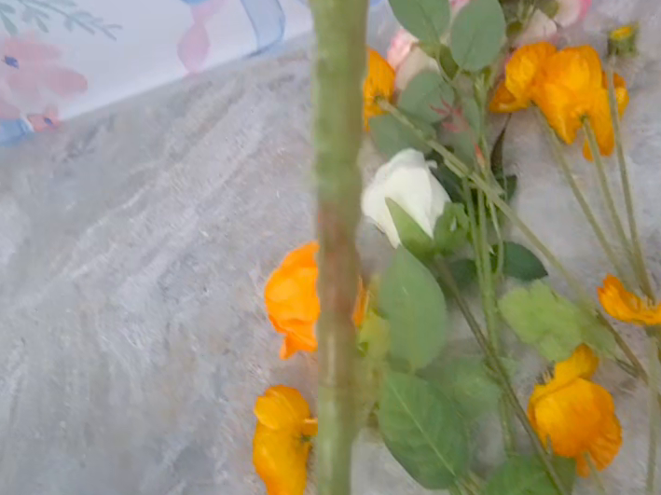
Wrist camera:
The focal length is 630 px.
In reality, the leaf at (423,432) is 4.0 centimetres wide.
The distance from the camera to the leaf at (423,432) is 31.8 centimetres.
